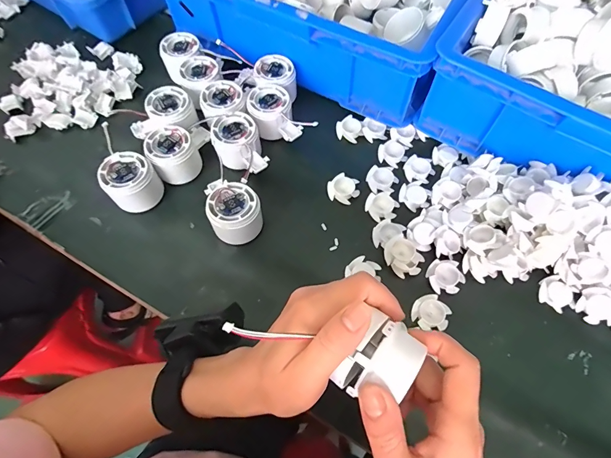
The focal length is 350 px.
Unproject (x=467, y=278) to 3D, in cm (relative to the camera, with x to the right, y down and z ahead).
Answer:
(19.1, 5.9, 40.2)

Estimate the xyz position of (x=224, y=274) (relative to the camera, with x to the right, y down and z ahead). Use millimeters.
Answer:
(-93, 53, 420)

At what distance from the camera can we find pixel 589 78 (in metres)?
0.424

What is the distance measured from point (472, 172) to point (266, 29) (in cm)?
33.4

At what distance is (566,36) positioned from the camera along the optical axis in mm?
409

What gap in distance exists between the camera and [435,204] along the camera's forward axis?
44.0 cm

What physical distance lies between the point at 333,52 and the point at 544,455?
1.640ft

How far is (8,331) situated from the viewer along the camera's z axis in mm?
581

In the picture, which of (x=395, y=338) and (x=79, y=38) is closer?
(x=395, y=338)

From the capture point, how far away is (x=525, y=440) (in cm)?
32.1

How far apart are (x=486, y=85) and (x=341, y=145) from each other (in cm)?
19.6

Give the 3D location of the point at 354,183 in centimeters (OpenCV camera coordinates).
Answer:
(6.5, -5.9, 46.0)

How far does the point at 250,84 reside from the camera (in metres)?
0.512

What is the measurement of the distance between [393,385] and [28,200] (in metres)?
0.487

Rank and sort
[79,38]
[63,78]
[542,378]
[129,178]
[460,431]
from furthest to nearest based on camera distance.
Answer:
[79,38], [63,78], [129,178], [542,378], [460,431]

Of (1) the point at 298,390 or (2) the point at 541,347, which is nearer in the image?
(1) the point at 298,390

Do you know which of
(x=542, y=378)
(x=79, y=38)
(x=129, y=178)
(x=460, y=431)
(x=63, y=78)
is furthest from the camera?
(x=79, y=38)

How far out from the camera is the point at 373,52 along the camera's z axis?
0.429 m

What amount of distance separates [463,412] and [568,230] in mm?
291

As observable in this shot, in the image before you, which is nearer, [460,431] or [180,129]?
[460,431]

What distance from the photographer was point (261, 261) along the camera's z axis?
428 mm

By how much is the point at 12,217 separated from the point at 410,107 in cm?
52.2

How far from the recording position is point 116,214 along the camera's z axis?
1.487 ft
